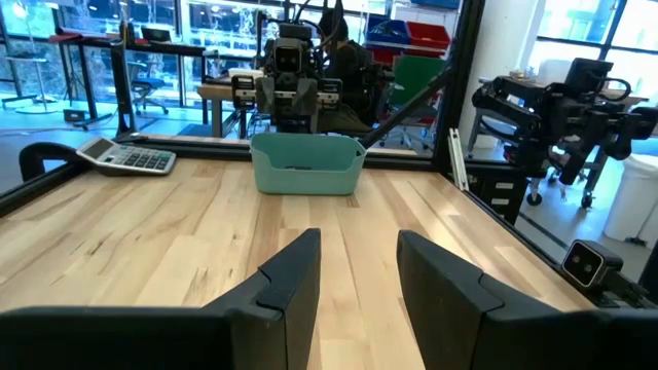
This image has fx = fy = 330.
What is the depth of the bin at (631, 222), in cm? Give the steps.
Physical size ≈ 66.6 cm
Opposite edges: (629, 236), (642, 155)
Size in the image = √((642 − 629)² + (236 − 155)²) = 82 px
Depth = focal length × physical size / size in the image = 330 × 66.6 / 82 = 268.0 cm
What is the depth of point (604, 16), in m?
3.568
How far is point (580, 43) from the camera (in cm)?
367.4
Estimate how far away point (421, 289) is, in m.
0.087
